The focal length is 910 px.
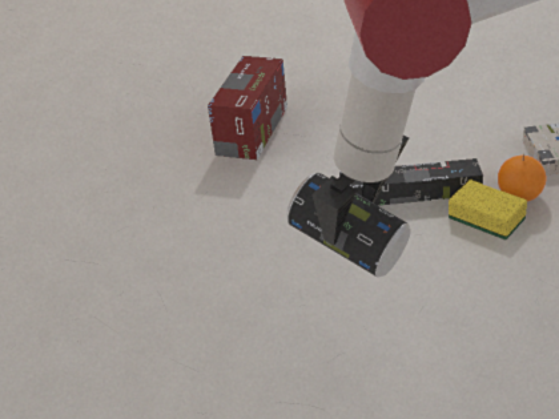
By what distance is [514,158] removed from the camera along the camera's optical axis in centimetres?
122.2

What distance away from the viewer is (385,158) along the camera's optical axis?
0.865 metres

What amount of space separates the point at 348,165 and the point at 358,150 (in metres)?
0.025

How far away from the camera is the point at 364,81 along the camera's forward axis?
801mm

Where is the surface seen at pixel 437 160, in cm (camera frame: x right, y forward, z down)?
(23.6, 134.1, -7.4)

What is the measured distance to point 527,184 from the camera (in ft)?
3.941

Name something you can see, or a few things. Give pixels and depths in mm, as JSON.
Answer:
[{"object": "sponge", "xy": [487, 209], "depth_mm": 1184}, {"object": "box", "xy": [248, 107], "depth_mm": 1332}, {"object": "can", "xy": [360, 229], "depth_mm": 933}]

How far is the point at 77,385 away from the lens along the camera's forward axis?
41.27 inches

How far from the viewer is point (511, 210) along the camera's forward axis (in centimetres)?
117.7

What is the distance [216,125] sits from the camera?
4.474ft

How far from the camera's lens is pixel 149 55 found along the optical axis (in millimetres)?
1687

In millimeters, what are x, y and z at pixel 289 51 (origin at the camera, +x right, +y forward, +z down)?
(19, 1658, -289)
